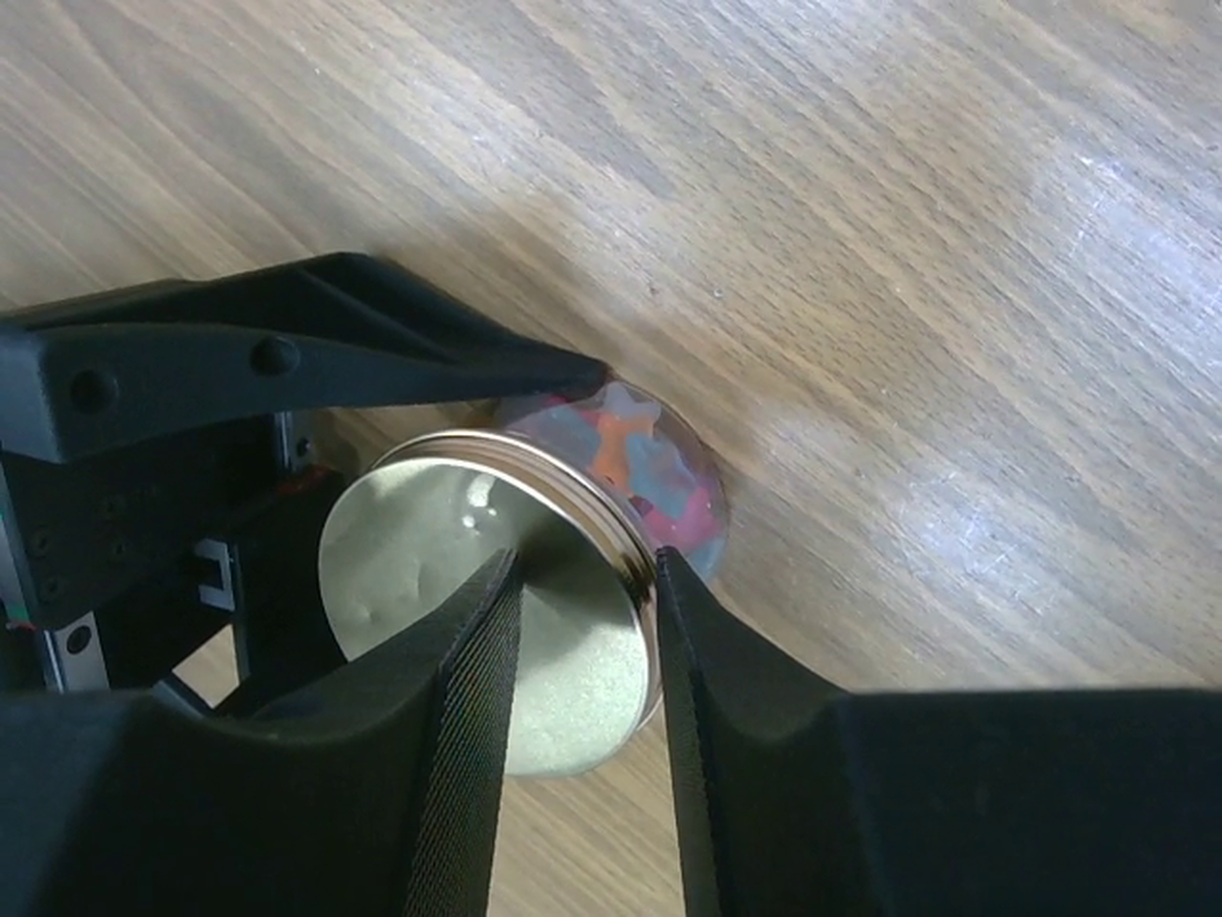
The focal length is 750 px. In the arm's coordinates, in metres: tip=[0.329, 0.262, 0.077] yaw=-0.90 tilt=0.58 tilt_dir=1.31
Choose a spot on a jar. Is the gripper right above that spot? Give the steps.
Jar: at (596, 482)
Going straight down, the gripper lands at: (585, 561)
Gap right in the picture ≈ 0.000 m
Gap up in the picture ≈ 0.014 m
Picture right, in the arm's axes = (cos(yaw), sin(yaw)) = (cos(-0.90), sin(-0.90)) = (0.622, -0.783)
Picture up, in the arm's axes = (-sin(yaw), cos(yaw)) = (0.783, 0.622)
Move = gap right × picture right + gap up × picture up = 0.000 × (0.622, -0.783) + 0.014 × (0.783, 0.622) = (0.011, 0.009) m
Goal = tip + move = (0.329, 0.262) + (0.011, 0.009) = (0.340, 0.271) m
Distance to move = √(0.011² + 0.009²) = 0.014 m
Lined up (within 0.02 m)? 0.014 < 0.02, so yes
